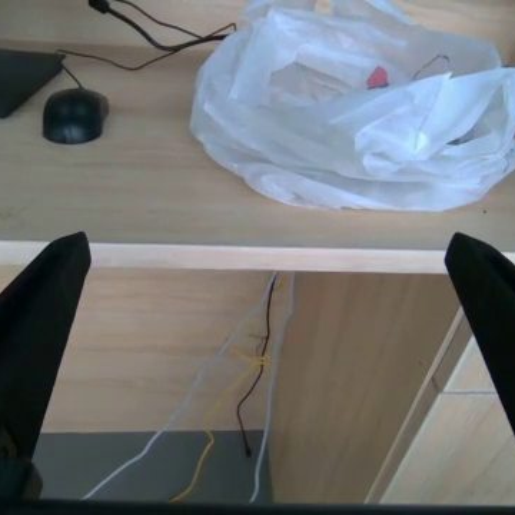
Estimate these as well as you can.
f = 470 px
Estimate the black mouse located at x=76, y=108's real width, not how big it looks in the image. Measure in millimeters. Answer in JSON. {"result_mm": 53}
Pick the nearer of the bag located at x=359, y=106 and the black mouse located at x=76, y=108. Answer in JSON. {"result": "bag"}
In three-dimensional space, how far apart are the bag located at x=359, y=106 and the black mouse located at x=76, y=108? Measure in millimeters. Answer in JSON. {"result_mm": 266}
